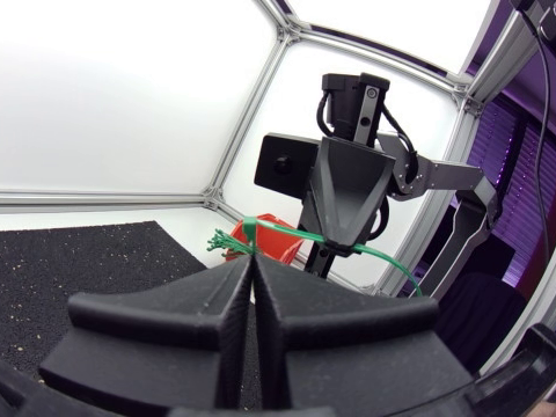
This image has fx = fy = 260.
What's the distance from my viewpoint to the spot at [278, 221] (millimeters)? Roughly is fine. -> Approximately 820 mm.
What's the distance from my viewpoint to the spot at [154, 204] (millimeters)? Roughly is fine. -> Approximately 739 mm.
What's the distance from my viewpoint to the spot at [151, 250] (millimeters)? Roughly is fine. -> Approximately 519 mm.
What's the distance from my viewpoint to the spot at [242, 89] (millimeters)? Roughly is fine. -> Approximately 860 mm.
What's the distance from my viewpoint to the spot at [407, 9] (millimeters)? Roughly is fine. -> Approximately 474 mm.
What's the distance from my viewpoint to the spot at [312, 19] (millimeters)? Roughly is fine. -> Approximately 731 mm.
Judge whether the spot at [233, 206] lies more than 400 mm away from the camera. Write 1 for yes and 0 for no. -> 1
